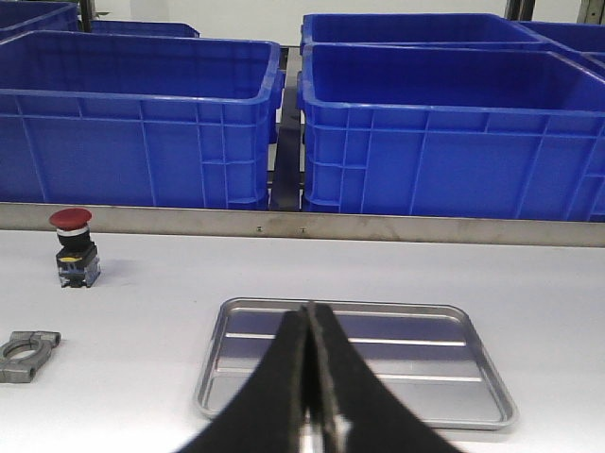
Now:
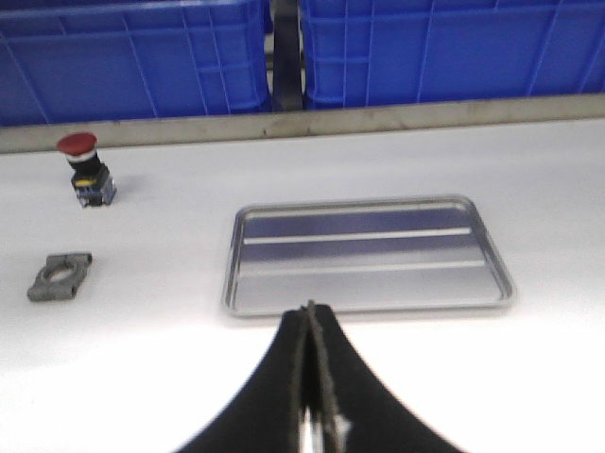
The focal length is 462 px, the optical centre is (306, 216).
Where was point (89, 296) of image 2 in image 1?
[48, 381]
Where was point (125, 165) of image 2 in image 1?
[114, 249]
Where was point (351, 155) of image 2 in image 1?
[343, 258]
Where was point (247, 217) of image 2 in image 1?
[232, 310]
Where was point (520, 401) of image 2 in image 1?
out of view
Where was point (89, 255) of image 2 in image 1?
[57, 335]
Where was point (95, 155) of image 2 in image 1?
[86, 232]
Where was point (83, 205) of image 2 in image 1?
[63, 284]
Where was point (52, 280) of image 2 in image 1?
[11, 359]
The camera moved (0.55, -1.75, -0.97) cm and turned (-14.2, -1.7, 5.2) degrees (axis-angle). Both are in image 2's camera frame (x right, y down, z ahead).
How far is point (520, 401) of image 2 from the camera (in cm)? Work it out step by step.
Match in image 1: out of view, so can't triangulate
Depth by eye ≈ 30.1 cm
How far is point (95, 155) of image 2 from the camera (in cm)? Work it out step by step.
Match in image 1: (86, 232)
Lens distortion: small
With the camera's turn undone = (86, 232) rotated by (14.2, 1.7, -5.2) degrees = (96, 136)
Disparity in y = 136 - 155 = -19 px
Pixels from centre = 136 - 216 = -80 px
Depth = (focal length · move down - pixels from centre · move ahead) / disparity = (462 · (-1.75) - (-80) · (-0.97)) / (-19) = (-808.5 - 77.6) / (-19) = -886.1 / (-19) = 46.6 cm
